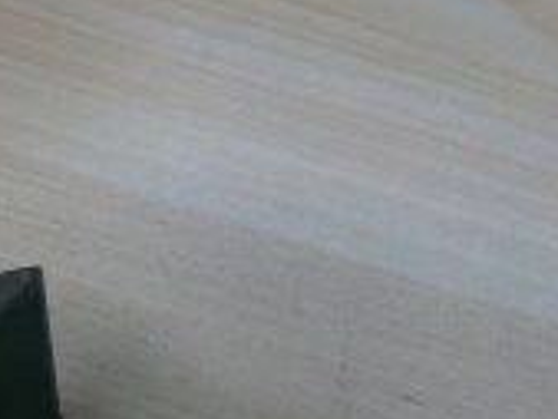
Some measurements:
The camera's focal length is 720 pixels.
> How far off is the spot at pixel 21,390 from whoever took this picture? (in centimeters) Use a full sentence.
From where the picture was taken, the spot at pixel 21,390 is about 7.5 cm away.
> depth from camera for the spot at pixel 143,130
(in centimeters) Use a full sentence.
Judging by eye, the spot at pixel 143,130 is 12.4 cm from the camera.
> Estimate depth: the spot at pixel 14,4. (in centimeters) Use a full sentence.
The range from the camera to the spot at pixel 14,4 is 14.0 cm.
